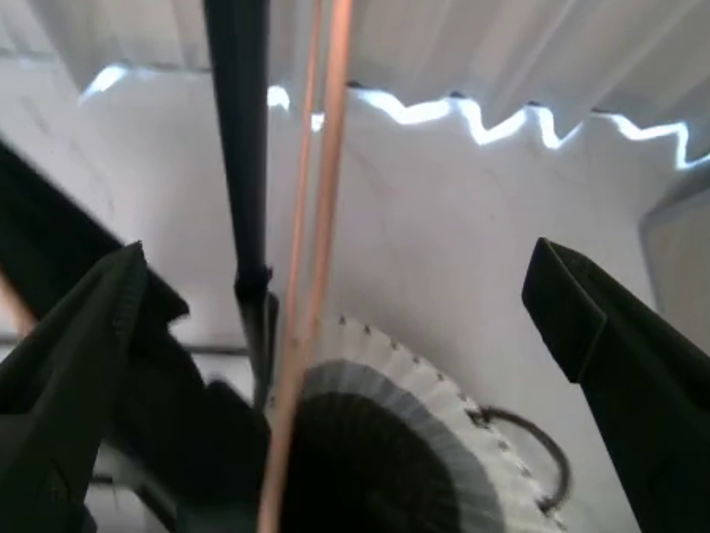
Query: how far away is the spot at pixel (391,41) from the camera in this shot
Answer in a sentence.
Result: I'd say 1.17 meters.
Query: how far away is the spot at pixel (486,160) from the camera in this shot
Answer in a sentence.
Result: I'd say 1.35 meters.
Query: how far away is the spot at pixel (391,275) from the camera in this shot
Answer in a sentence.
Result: I'd say 1.21 meters.
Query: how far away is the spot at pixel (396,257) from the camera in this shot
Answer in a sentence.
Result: I'd say 1.23 meters.
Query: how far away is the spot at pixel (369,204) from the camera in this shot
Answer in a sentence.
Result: I'd say 1.26 meters.
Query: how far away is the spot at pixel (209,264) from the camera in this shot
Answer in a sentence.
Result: I'd say 1.12 meters.
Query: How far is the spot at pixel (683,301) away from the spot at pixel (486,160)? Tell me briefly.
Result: Roughly 0.55 meters.
